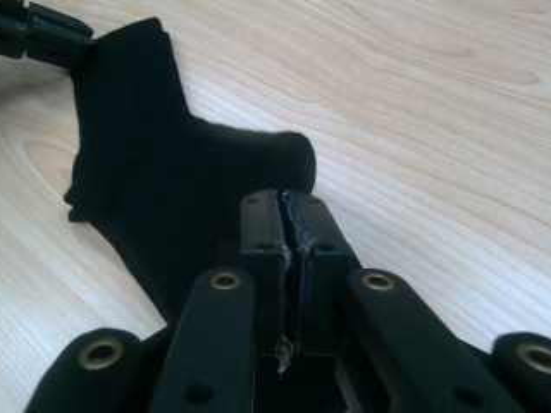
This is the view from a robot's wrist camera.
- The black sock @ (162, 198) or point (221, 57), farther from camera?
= point (221, 57)
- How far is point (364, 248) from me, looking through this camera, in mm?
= 201
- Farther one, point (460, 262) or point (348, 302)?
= point (460, 262)
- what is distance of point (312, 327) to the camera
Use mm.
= 83
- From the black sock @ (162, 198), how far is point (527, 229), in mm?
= 196
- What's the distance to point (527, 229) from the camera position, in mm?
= 206
